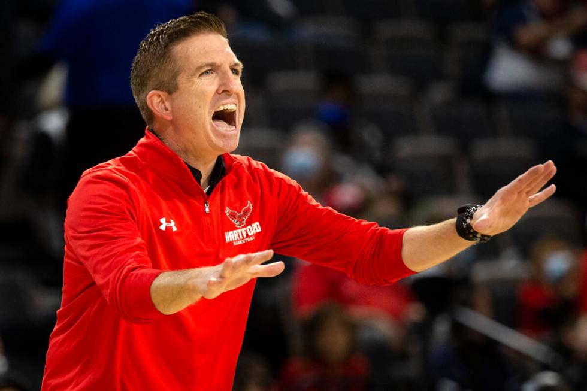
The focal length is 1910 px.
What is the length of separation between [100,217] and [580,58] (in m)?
14.2

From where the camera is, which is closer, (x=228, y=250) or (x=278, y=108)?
(x=228, y=250)

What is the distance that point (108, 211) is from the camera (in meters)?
4.86

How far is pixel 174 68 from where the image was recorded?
537cm

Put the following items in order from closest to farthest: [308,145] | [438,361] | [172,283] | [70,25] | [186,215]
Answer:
[172,283] → [186,215] → [70,25] → [438,361] → [308,145]

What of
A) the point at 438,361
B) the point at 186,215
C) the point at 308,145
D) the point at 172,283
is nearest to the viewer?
the point at 172,283

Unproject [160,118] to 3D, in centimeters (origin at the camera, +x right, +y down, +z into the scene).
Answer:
(-39, -23, 560)

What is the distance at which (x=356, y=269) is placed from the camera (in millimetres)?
5937

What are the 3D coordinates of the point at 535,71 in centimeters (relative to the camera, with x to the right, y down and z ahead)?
(238, -122, 1877)

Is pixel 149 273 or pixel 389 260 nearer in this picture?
pixel 149 273

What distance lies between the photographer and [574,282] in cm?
1298

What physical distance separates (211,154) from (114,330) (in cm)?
71

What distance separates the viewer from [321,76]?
18.1 m

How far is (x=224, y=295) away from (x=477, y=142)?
1246 cm

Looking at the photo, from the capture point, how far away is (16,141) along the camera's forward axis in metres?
13.5

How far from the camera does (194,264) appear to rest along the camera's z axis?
5.32 metres

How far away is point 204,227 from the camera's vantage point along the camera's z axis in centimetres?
538

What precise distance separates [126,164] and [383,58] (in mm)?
14649

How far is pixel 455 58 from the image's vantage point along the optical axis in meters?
20.2

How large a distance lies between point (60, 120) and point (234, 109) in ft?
21.2

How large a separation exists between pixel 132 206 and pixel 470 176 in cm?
1204

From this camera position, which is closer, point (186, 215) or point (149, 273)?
point (149, 273)

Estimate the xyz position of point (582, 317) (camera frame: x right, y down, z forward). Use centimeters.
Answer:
(181, 76, 1192)
